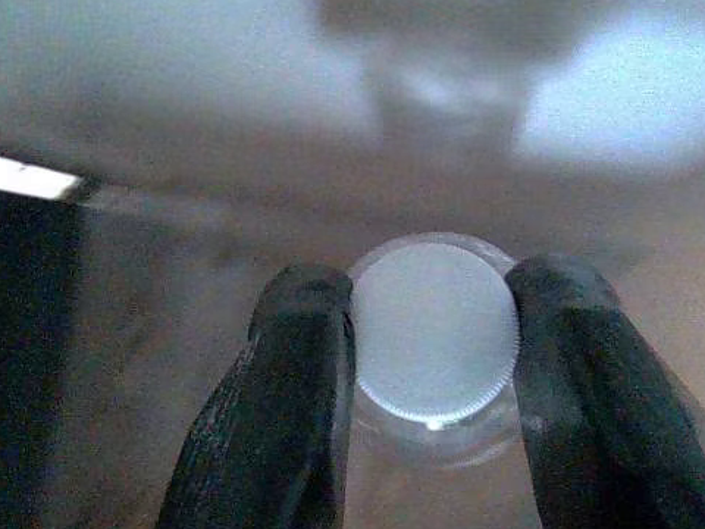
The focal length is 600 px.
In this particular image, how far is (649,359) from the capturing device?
67 millimetres

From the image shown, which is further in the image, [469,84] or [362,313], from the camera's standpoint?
[469,84]

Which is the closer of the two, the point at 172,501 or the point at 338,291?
the point at 172,501

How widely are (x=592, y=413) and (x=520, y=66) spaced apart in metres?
0.15

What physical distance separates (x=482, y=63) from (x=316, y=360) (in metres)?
0.15

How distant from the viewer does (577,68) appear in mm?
177

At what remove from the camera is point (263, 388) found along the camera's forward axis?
6.5 centimetres

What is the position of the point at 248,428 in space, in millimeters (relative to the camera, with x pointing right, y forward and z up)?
(-10, 61, -16)

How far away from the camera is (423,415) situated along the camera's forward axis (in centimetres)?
9.2

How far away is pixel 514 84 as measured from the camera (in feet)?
0.66

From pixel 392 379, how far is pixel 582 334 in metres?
0.03

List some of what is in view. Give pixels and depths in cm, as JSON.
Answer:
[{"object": "white ribbed cap", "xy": [435, 329], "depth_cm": 9.4}]

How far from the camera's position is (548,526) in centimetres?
8.1

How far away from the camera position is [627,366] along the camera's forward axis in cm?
6.5

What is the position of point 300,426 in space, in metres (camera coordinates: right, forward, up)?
(-0.005, 0.061, -0.016)

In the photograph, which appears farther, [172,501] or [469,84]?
[469,84]

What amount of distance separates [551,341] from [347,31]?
0.14m

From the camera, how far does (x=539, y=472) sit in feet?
0.27
